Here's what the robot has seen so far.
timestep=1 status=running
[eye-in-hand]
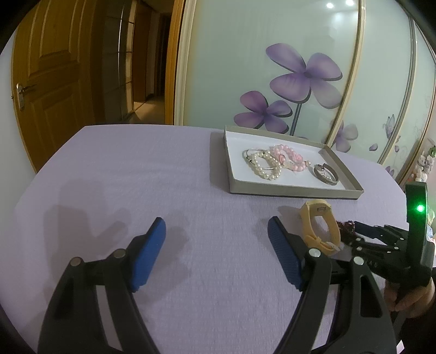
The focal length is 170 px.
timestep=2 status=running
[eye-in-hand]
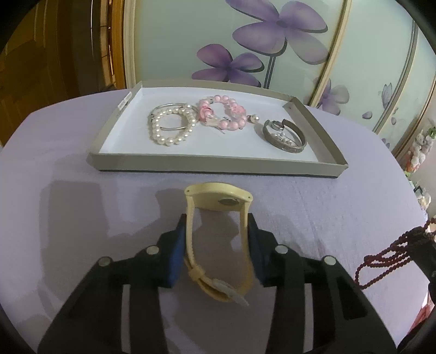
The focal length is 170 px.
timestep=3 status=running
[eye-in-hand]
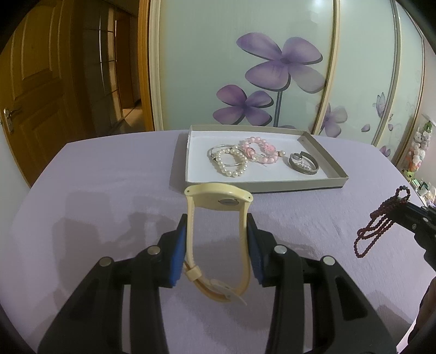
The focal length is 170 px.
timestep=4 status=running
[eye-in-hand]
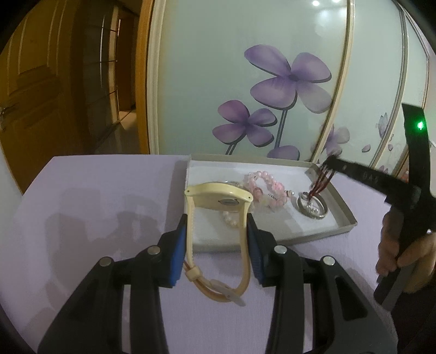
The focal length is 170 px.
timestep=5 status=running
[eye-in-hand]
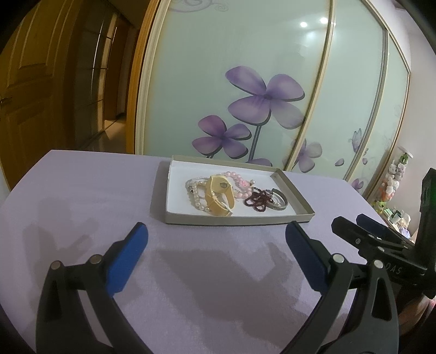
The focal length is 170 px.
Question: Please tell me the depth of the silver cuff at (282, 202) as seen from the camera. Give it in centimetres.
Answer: 36.7 cm

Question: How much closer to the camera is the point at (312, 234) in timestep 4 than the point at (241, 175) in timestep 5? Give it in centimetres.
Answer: 22.1 cm

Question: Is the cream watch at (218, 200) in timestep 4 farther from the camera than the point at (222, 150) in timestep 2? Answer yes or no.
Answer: No

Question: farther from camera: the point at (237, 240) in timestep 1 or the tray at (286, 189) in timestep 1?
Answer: The tray at (286, 189) in timestep 1

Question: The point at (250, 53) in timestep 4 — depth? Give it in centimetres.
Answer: 48.3 cm

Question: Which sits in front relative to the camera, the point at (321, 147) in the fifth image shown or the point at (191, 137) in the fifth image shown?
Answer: The point at (191, 137) in the fifth image shown

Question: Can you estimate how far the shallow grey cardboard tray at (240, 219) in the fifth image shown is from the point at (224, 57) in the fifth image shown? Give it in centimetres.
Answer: 64.1 cm

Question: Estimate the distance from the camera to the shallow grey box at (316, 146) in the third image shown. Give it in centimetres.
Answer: 34.8 cm

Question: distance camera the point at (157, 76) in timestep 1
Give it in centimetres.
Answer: 279.4 cm

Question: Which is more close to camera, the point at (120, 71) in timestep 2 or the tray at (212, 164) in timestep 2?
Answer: The tray at (212, 164) in timestep 2

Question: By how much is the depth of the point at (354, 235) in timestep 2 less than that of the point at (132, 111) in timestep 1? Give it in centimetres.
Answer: 227.4 cm

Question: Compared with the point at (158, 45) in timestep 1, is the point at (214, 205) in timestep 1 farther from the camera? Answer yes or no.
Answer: No

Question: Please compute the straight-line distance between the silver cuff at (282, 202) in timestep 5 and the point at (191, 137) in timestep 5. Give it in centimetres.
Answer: 52.7 cm

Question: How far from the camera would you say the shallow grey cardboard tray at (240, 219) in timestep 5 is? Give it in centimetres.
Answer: 26.6 cm

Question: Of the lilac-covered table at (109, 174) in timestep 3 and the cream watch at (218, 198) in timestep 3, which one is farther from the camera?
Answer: The lilac-covered table

